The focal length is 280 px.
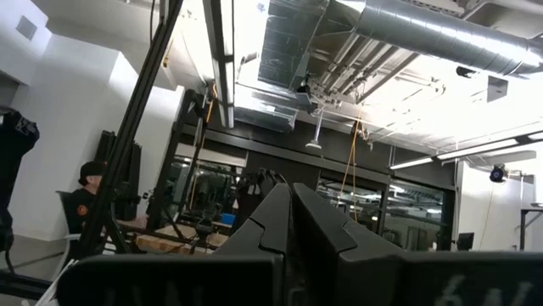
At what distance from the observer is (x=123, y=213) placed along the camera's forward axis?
2.226m

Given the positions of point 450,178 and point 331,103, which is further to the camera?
point 450,178

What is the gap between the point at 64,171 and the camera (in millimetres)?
3567

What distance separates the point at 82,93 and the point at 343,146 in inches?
169.04

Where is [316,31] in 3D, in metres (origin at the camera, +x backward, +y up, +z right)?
(-2.655, 1.159, 0.452)

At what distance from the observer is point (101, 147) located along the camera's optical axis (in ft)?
13.040

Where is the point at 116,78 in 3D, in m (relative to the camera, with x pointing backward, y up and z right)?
(-4.034, 1.081, -2.244)

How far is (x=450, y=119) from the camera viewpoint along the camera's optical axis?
3916 mm

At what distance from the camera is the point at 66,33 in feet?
12.863

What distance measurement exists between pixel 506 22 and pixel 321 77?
202.2 cm

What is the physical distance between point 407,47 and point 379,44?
2.961 feet

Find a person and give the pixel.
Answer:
[86,204]

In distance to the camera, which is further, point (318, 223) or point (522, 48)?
point (522, 48)

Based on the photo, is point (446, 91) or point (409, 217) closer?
point (446, 91)

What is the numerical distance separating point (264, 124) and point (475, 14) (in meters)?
3.456

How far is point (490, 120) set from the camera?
3.644 metres

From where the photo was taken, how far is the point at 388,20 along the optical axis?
79.34 inches

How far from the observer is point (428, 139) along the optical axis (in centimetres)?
463.1
